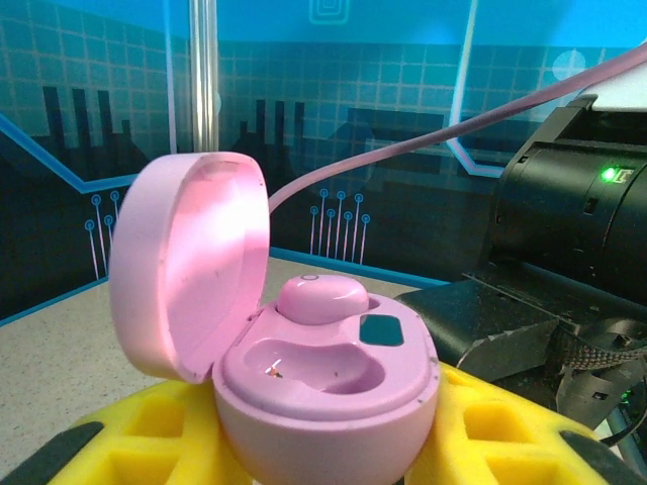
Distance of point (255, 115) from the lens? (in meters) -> 0.803 meters, roughly.
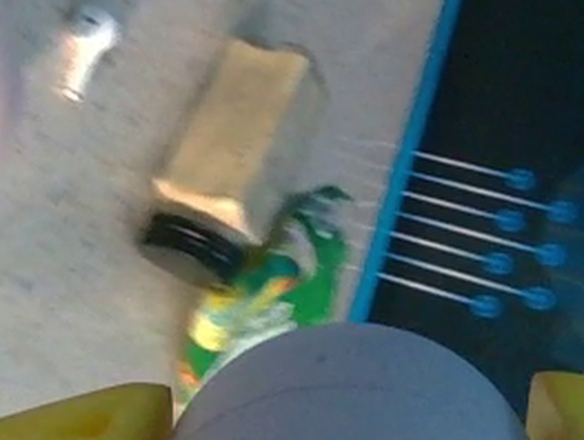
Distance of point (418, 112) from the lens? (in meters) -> 0.754 meters, roughly.
